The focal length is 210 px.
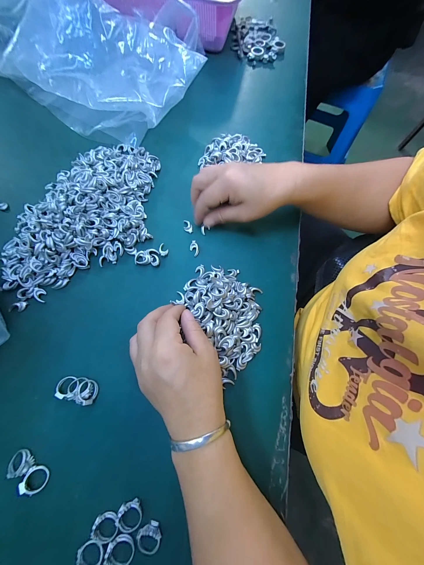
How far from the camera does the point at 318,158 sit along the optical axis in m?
1.091

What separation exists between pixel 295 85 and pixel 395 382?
0.530 meters

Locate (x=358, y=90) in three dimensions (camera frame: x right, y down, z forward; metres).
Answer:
(0.571, -0.752, 0.831)

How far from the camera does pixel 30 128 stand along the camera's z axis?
1.191ft

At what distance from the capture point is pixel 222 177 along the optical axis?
242 mm

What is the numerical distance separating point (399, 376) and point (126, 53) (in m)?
0.570

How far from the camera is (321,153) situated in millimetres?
1394

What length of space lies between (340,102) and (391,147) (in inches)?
38.10

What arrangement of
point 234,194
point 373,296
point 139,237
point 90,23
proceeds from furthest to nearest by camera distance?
point 90,23 → point 139,237 → point 234,194 → point 373,296

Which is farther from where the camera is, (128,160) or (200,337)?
(128,160)

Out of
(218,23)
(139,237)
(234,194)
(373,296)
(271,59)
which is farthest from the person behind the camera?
(271,59)

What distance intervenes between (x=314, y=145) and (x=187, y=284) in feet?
5.124

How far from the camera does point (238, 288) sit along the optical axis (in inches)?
10.58

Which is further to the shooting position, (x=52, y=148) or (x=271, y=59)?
(x=271, y=59)

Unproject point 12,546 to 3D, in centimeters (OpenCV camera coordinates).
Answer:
(-17.7, 23.5, 19.0)

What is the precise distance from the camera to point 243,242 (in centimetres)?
30.3

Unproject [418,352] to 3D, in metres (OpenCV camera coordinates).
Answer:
(0.128, 0.043, 0.131)

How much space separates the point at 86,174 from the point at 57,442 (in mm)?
326

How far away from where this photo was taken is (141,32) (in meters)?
0.354

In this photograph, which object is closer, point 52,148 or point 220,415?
point 220,415

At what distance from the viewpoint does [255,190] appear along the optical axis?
24.1 centimetres

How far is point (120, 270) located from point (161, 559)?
0.962ft

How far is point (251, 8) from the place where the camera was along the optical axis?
0.484 meters
